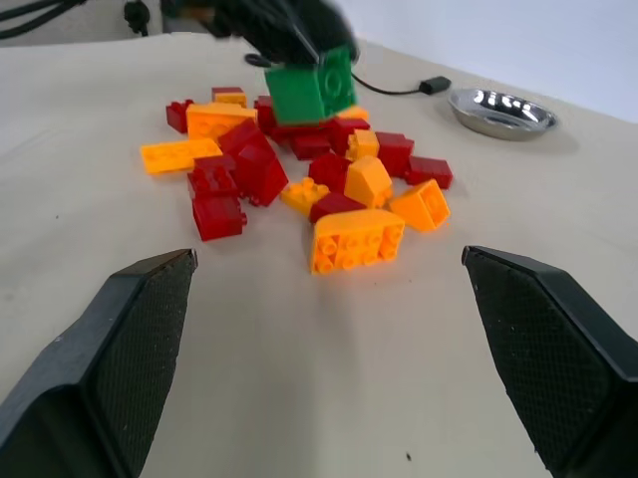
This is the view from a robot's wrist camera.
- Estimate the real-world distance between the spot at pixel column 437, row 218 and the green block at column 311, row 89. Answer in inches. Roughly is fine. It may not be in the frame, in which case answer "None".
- Approx. 6 inches
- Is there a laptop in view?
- No
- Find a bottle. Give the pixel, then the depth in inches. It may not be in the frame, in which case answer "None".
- None
